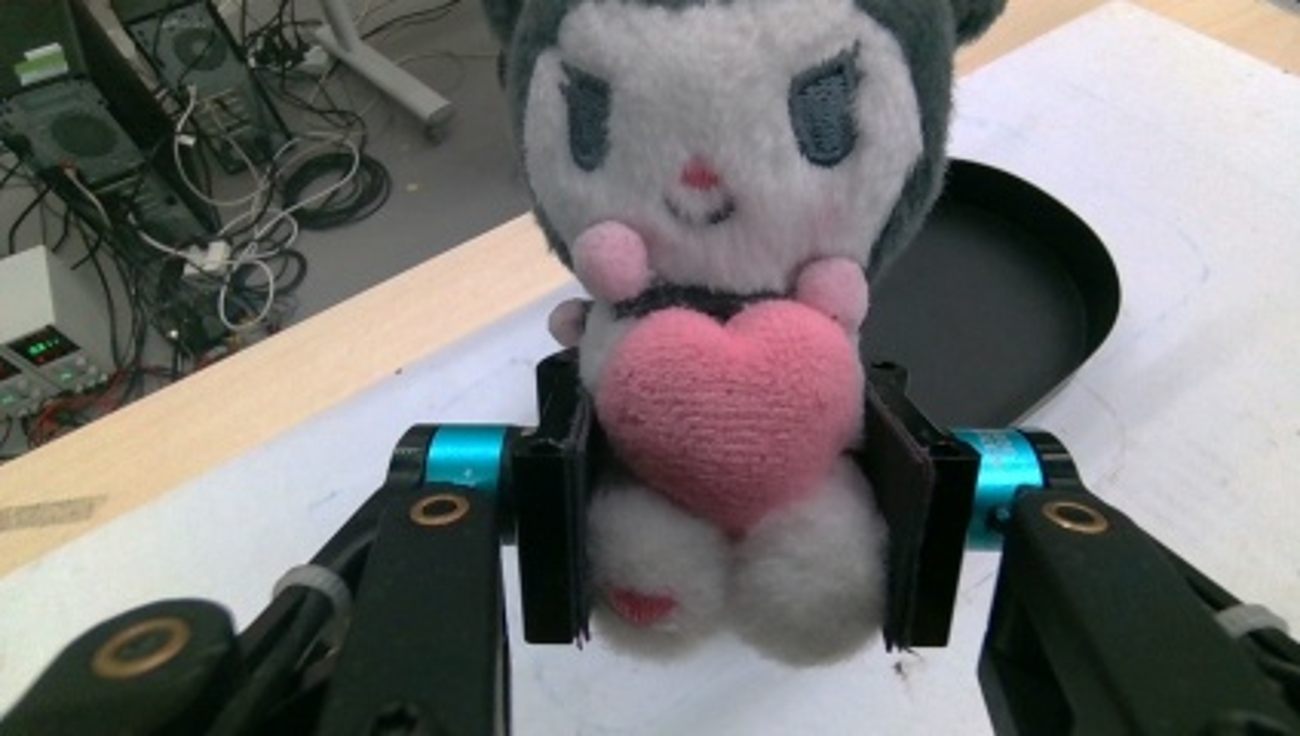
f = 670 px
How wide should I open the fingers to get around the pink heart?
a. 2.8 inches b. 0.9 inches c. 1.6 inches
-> b.
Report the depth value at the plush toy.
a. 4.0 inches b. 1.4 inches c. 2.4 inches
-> c.
